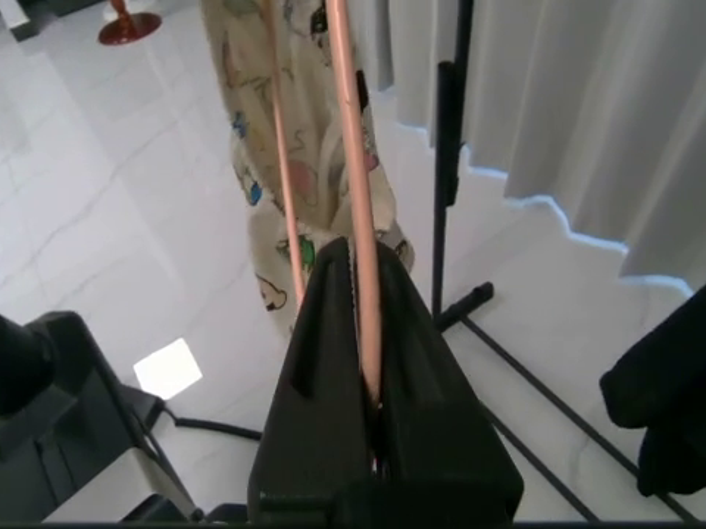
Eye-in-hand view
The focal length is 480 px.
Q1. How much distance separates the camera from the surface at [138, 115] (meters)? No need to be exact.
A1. around 2.09 meters

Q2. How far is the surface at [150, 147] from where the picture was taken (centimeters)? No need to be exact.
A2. around 193 centimeters

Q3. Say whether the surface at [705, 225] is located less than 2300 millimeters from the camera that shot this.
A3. yes

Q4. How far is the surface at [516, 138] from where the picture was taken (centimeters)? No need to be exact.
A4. around 140 centimeters

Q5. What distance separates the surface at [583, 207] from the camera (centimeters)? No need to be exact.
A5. around 136 centimeters

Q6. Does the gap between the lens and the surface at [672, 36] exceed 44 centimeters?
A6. yes

